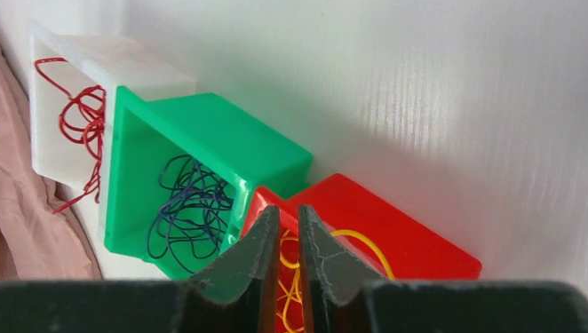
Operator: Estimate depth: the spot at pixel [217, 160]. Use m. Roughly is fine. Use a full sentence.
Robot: Judging by eye, the spot at pixel [217, 160] is 0.21 m from the camera.
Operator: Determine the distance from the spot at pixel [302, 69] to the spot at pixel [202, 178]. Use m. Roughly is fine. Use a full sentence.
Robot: The straight-line distance between the spot at pixel [302, 69] and the spot at pixel [202, 178] is 0.13 m.
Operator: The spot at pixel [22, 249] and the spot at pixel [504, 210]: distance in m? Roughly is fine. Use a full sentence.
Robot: The distance from the spot at pixel [22, 249] to the spot at pixel [504, 210] is 0.71 m.
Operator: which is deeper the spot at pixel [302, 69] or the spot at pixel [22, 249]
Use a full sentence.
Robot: Given the spot at pixel [302, 69] and the spot at pixel [22, 249], the farther one from the lens is the spot at pixel [22, 249].
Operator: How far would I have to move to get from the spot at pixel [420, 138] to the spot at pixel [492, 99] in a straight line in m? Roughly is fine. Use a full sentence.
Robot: The spot at pixel [420, 138] and the spot at pixel [492, 99] are 0.04 m apart.
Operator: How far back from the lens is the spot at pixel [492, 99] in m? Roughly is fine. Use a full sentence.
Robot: From where the picture was taken, the spot at pixel [492, 99] is about 0.19 m away.
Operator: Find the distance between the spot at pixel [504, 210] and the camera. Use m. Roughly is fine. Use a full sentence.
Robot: The camera is separated from the spot at pixel [504, 210] by 0.20 m.
